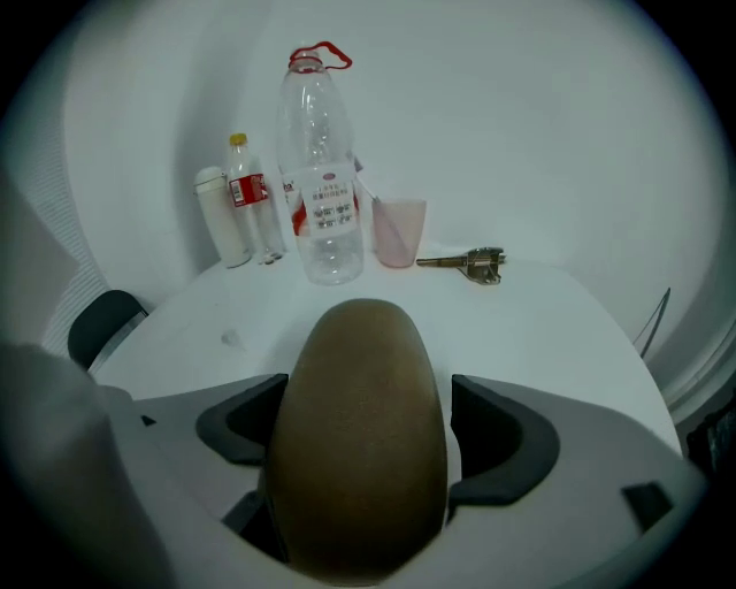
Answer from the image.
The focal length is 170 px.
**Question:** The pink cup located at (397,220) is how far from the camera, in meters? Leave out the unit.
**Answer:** 0.223

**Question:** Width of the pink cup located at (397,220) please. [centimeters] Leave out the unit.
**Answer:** 6.8

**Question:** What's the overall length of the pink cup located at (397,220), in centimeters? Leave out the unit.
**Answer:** 9.7

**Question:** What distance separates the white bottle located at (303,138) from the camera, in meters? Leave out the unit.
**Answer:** 0.148

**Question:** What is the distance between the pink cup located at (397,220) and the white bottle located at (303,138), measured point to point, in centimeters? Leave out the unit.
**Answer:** 15.2

